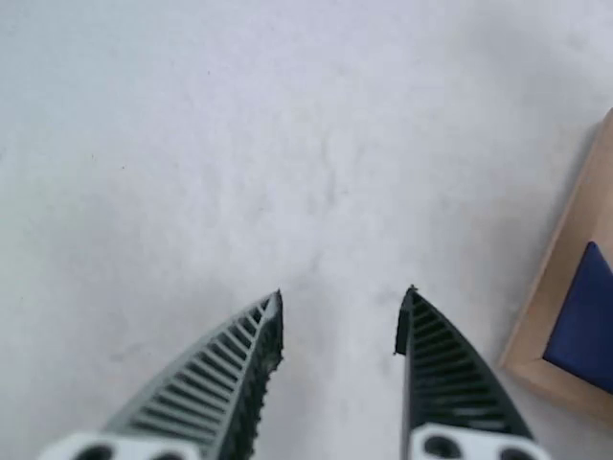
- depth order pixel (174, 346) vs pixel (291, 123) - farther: Pixel (291, 123).
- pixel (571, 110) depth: 7 in.
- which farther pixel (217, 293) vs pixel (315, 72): Pixel (315, 72).
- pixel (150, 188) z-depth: 7 in.
